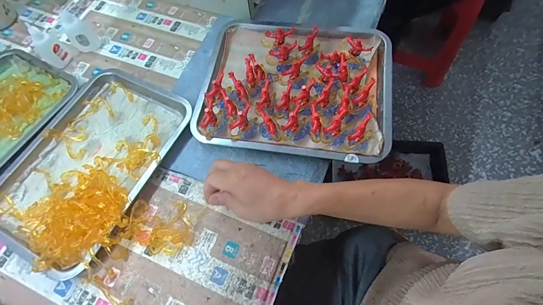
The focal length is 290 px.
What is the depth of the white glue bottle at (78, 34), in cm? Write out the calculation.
Endpoints: (64, 11), (95, 51)
Actual size: about 9.4 cm
Apparent size = sqrt((95 - 64)^2 + (51 - 11)^2) = 51 px
Depth = focal length * actual size / apparent size = 290 * 9.4 / 51 = 53.5 cm
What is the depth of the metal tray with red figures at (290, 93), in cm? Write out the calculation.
Endpoints: (197, 98), (391, 109)
Actual size: about 32.2 cm
Apparent size = sqrt((391 - 197)^2 + (109 - 98)^2) = 194 px
Depth = focal length * actual size / apparent size = 290 * 32.2 / 194 = 48.1 cm
